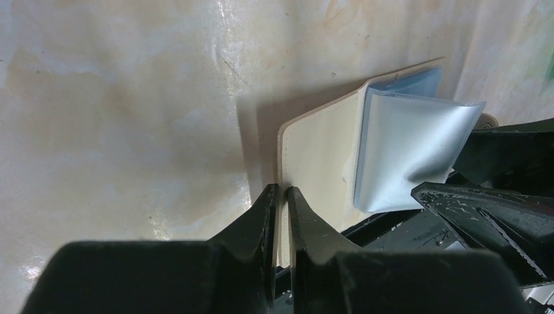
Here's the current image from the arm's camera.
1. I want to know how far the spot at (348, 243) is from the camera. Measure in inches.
Approximately 3.1 in.
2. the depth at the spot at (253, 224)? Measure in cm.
Approximately 9.1 cm.
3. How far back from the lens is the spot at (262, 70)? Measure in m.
Approximately 0.131 m.
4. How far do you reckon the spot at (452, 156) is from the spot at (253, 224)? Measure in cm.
Approximately 14.8 cm.
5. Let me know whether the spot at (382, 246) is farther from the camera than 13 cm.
Yes.
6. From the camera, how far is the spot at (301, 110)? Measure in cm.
Approximately 15.4 cm.
